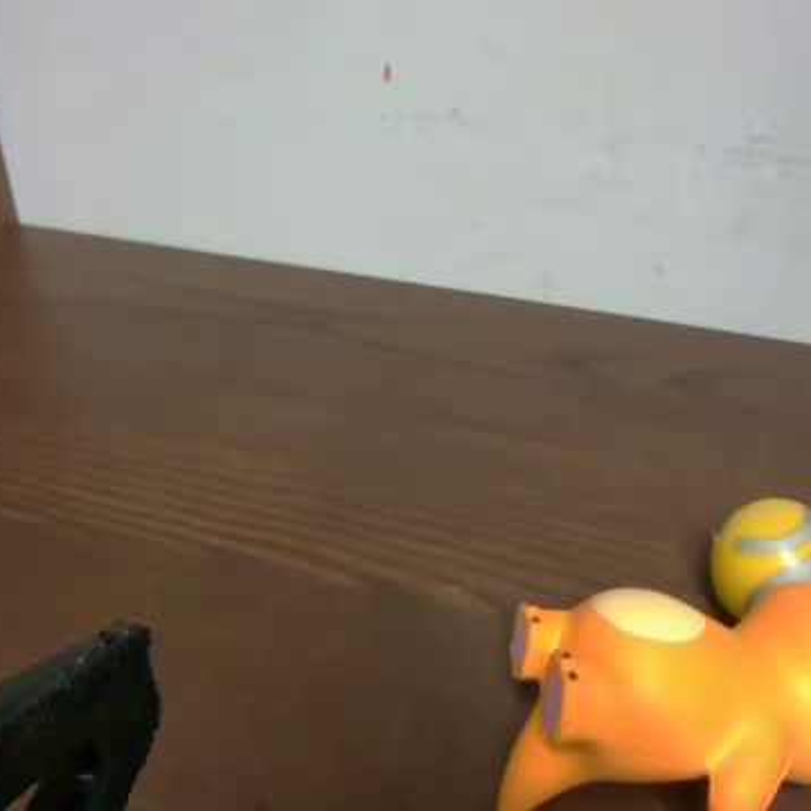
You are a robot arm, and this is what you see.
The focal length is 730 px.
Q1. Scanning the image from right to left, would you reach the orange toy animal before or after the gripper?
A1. before

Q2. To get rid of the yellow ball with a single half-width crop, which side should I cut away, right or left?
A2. right

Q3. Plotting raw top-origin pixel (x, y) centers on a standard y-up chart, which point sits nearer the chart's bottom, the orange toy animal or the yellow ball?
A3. the yellow ball

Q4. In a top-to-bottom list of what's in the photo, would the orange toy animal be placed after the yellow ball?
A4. yes

